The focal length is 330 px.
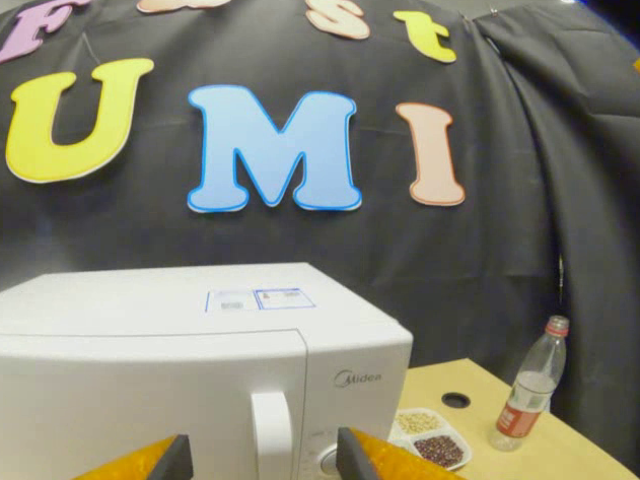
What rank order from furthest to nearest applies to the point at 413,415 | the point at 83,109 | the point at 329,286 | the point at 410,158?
1. the point at 410,158
2. the point at 83,109
3. the point at 413,415
4. the point at 329,286

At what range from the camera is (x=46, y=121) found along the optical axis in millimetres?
464

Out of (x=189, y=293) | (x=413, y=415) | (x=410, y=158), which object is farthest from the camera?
(x=410, y=158)

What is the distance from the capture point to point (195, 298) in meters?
0.26

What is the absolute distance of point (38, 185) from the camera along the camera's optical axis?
0.46 metres

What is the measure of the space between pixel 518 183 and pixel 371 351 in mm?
857

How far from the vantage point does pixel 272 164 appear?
2.087 ft

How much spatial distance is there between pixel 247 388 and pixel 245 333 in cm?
4.0

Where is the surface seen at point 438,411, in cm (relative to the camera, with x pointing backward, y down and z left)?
(-44.1, 30.4, -21.2)

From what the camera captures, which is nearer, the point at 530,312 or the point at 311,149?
the point at 311,149

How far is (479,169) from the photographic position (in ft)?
2.61

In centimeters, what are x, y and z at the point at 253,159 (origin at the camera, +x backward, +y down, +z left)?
(-62.4, -18.5, 12.7)

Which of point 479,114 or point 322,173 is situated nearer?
point 322,173

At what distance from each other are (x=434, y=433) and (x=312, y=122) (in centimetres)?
68.6

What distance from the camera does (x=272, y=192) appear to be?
0.64 m

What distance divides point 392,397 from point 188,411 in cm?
14.2

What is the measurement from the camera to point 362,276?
0.70 m

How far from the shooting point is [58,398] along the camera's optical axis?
0.435 ft

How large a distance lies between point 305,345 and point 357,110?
67.3 cm

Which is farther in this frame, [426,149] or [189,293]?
[426,149]

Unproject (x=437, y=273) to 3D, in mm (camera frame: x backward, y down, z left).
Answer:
(-742, 80, -285)

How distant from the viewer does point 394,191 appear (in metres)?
0.72

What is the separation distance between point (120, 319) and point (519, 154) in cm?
102.5
